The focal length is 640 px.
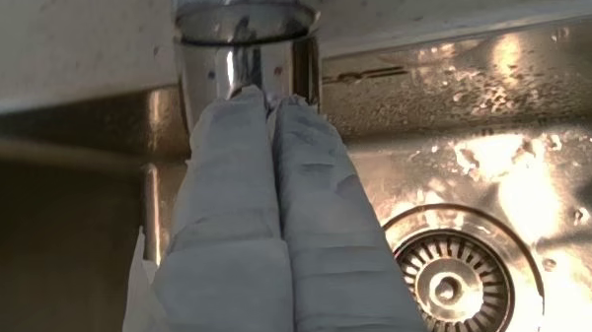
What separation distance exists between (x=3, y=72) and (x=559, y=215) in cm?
35.3

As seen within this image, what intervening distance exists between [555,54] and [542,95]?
8.7 centimetres

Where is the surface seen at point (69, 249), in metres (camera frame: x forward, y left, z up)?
(0.470, 0.175, -0.065)

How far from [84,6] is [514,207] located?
31.0cm

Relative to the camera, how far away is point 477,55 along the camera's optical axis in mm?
262

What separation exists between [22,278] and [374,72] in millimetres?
295

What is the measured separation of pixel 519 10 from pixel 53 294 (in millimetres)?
374

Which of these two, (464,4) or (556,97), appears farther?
(556,97)

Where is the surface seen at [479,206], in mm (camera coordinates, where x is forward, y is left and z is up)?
(456, -123, -27)

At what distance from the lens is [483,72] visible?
294 mm

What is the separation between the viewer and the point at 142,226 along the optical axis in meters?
0.54

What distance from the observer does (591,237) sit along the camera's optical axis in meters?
0.43

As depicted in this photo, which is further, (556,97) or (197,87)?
(556,97)

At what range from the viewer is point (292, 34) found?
0.648ft

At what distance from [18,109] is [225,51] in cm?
16.7

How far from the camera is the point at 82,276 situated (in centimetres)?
48.3

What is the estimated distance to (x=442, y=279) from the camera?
0.47 metres

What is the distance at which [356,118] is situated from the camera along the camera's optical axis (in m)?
0.40

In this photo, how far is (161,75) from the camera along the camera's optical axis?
0.27 metres

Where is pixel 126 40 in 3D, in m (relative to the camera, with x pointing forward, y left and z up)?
(0.275, 0.076, 0.056)
